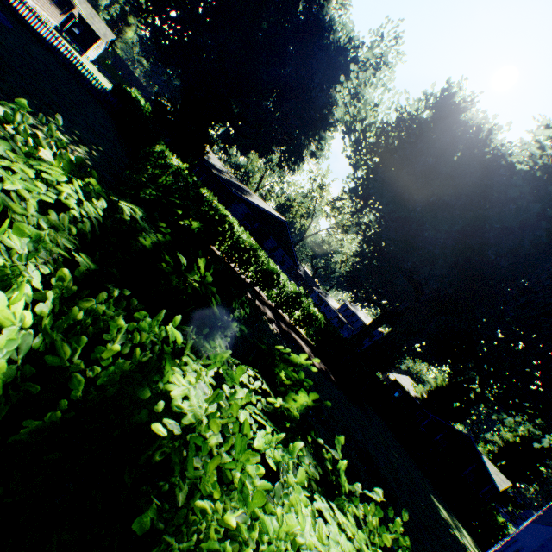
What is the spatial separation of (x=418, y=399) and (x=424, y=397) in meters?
1.21

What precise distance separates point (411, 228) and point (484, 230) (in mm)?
3560

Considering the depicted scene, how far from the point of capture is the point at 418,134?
703 inches

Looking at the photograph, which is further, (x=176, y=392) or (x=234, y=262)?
(x=234, y=262)

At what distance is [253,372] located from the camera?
2006 millimetres

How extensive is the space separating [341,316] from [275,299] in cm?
4901

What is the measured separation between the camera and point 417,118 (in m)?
17.0

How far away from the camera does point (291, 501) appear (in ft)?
3.61

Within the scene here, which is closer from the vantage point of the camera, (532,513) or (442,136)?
(442,136)

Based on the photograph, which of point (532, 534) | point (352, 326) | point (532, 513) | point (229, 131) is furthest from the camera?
point (532, 513)

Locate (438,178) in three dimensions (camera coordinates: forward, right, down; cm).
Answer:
(1622, 955, -575)

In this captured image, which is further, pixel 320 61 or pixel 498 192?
pixel 320 61

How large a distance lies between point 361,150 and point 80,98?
1806cm

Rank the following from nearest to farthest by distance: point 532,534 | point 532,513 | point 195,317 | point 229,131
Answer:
point 195,317 < point 532,534 < point 229,131 < point 532,513

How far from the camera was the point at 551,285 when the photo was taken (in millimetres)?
14023

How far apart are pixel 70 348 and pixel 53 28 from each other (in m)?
56.4

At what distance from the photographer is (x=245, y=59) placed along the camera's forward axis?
3083cm

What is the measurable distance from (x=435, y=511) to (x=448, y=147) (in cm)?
2091

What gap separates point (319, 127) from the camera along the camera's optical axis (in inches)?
1032

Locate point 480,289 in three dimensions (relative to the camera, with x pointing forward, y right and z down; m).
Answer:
(17.02, 12.63, 0.82)

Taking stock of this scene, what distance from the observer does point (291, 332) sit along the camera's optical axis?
1900 cm

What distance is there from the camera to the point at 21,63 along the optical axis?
38.5 ft

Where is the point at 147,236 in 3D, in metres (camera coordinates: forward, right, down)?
(1.87, -0.87, -0.27)
